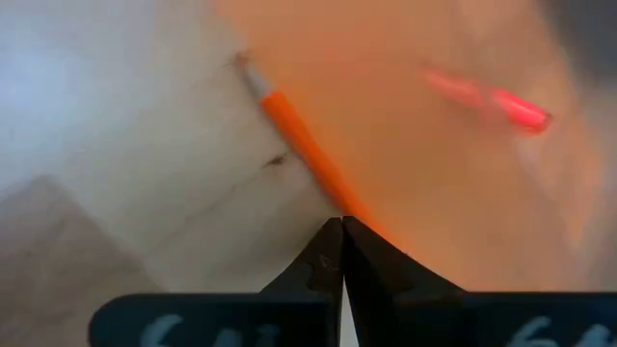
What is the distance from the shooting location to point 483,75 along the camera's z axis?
0.504 ft

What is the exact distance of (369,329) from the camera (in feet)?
0.242

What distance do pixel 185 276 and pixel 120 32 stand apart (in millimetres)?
67

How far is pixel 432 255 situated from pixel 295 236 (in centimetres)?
6.7

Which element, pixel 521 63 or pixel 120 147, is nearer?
pixel 120 147

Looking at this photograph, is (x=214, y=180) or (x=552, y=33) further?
(x=552, y=33)

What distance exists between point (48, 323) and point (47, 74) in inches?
2.31

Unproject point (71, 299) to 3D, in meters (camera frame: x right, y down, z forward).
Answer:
(-0.058, 0.030, 0.075)

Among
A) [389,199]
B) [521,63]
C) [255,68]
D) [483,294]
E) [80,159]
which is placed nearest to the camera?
[483,294]

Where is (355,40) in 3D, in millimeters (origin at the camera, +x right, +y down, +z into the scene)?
(16, -51, 116)

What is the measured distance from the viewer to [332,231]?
9.2 centimetres

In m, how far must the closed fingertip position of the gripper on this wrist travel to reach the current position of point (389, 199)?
0.027

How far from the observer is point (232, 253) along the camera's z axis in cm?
9.4

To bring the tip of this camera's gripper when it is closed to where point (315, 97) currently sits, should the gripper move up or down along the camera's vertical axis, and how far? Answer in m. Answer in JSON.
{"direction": "up", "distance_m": 0.046}

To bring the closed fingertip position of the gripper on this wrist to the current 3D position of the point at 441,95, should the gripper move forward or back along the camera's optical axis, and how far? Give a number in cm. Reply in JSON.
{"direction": "forward", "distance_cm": 2.9}

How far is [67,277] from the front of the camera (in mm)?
74

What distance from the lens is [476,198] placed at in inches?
5.91

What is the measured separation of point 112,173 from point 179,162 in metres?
0.016

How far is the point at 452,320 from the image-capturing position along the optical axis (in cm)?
3.8

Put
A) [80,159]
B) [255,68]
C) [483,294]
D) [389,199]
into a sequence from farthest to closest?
1. [389,199]
2. [255,68]
3. [80,159]
4. [483,294]

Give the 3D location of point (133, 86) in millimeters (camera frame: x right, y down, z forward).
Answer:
(-47, -24, 81)

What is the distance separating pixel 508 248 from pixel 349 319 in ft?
0.339

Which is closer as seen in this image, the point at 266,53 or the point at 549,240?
the point at 266,53

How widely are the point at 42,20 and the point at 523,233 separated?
21.6 cm

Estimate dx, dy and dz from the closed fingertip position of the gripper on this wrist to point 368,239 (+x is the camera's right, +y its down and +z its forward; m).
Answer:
(0.006, -0.002, -0.024)

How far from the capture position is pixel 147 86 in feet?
0.273

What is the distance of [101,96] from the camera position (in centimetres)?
7.8
